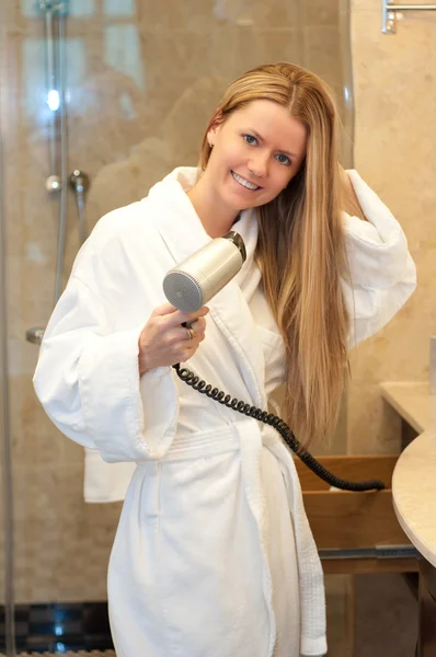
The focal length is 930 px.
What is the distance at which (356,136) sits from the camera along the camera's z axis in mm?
2693

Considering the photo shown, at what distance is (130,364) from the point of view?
1.50 meters

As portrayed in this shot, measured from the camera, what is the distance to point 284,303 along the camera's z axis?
1821mm

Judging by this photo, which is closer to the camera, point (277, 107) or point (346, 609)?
point (277, 107)

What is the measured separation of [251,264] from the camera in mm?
1856

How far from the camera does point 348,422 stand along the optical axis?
9.22 ft

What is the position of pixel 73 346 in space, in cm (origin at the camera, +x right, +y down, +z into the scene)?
(-25, 3, 160)

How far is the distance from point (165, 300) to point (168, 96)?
3.69 ft

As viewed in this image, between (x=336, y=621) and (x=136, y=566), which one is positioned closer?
(x=136, y=566)

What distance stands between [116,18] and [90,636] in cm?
181

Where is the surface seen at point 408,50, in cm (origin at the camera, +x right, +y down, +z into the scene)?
(55, -80, 267)

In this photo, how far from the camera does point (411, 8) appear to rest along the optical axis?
264cm

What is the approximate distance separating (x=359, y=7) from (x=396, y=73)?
0.70 ft

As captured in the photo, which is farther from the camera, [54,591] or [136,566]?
[54,591]

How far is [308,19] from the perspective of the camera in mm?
2605

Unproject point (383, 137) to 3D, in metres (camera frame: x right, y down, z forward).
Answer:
(0.48, -0.56, 2.70)

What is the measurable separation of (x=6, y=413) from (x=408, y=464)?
1.31m

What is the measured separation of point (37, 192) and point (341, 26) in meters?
0.98

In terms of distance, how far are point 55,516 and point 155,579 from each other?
1159 millimetres

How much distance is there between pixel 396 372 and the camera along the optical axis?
281 cm

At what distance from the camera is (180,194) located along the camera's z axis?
177cm
